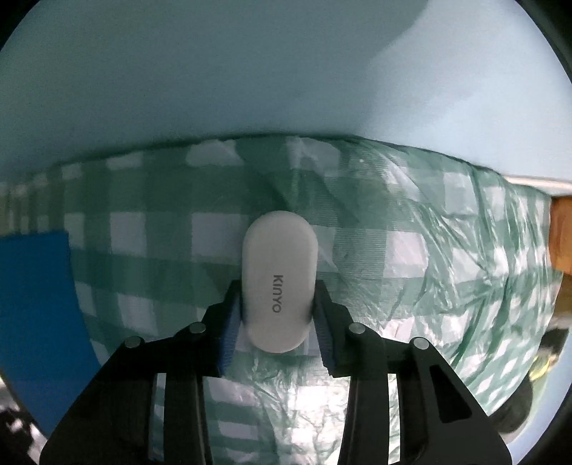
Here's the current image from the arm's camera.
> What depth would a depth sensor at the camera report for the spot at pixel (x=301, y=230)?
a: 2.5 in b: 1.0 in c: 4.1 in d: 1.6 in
c
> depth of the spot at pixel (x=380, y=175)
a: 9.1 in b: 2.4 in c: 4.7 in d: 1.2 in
c
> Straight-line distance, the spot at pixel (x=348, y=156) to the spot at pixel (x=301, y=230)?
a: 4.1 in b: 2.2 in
b
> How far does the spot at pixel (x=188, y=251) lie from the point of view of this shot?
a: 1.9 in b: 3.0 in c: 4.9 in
c
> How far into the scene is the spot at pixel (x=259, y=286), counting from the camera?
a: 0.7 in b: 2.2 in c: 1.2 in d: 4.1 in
d
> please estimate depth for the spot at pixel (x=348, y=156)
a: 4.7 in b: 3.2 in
a
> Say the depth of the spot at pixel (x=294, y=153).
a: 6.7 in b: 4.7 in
b
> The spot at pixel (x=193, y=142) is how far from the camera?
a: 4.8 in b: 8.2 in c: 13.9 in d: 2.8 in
a
